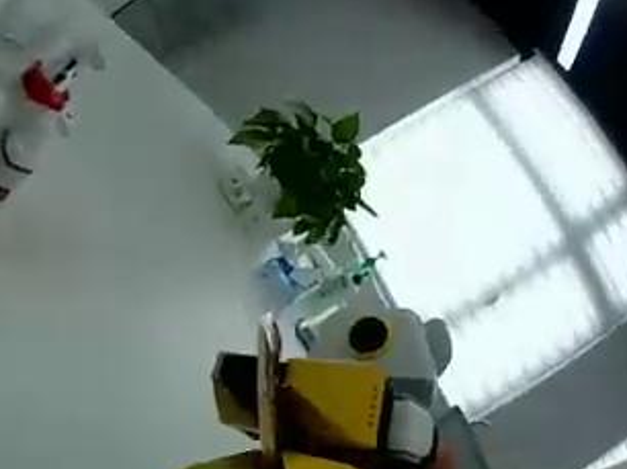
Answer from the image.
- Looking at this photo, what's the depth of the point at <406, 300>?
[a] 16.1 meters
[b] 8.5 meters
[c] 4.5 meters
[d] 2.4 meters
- d
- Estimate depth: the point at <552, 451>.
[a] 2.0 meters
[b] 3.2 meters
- a
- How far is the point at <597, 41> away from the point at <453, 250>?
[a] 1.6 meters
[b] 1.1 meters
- a
